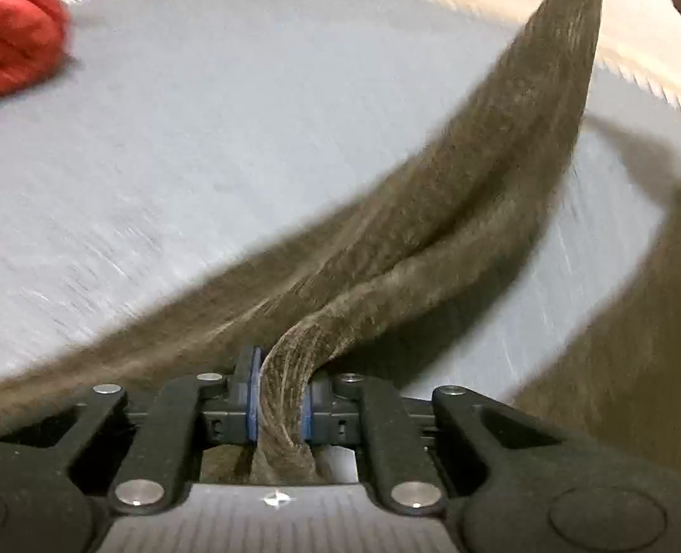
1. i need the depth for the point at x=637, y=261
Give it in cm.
around 32.9 cm
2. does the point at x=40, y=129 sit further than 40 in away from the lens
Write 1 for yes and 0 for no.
0
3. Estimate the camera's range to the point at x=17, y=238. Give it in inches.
around 11.4 in
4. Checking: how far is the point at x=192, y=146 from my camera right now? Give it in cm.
around 39.2 cm
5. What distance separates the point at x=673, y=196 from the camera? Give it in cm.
around 41.1 cm
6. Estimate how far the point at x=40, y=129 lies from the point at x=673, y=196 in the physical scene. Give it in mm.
around 681 mm
